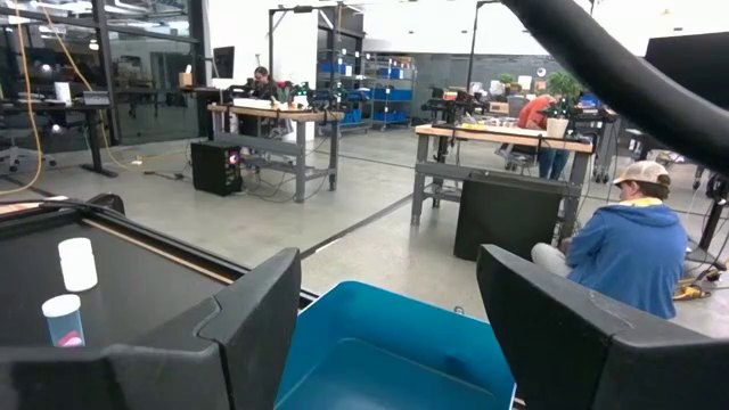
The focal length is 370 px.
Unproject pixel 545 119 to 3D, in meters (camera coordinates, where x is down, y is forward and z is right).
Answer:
(-0.625, 2.813, 1.392)

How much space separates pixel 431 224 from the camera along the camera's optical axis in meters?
3.095

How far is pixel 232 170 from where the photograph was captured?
3524 millimetres

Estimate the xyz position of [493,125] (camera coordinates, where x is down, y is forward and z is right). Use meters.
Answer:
(-0.577, 2.845, 1.009)

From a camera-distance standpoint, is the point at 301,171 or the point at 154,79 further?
the point at 154,79

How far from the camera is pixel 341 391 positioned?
33.3 cm

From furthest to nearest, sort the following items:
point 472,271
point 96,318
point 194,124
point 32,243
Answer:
point 194,124 → point 472,271 → point 32,243 → point 96,318

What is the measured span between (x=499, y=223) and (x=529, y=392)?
249.4 centimetres

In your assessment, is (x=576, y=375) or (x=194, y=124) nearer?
(x=576, y=375)

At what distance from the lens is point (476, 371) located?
0.341 m

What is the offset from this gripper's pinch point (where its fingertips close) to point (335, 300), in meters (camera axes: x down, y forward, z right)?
(0.085, 0.279, -0.039)

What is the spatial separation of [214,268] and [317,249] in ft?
6.646

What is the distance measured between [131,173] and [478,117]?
363.3 centimetres

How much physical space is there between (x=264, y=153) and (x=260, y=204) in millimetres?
705

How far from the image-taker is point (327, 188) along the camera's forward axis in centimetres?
389.8

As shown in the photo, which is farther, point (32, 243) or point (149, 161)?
point (149, 161)

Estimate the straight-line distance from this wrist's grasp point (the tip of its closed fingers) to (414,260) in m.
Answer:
2.427

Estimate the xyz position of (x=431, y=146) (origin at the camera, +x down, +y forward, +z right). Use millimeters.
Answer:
(-451, 3071, 566)

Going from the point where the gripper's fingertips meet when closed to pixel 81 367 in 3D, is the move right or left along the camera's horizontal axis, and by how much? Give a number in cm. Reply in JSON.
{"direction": "left", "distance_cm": 3.7}

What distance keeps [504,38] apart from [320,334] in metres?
5.362

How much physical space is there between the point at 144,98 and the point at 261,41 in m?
1.699

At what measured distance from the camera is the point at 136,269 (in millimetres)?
522

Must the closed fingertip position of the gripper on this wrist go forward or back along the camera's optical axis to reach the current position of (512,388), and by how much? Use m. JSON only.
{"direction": "forward", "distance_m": 0.217}

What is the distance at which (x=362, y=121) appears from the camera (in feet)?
18.100

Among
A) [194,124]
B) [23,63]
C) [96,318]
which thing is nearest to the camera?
[96,318]

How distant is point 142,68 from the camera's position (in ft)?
14.541

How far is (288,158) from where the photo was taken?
12.590 ft
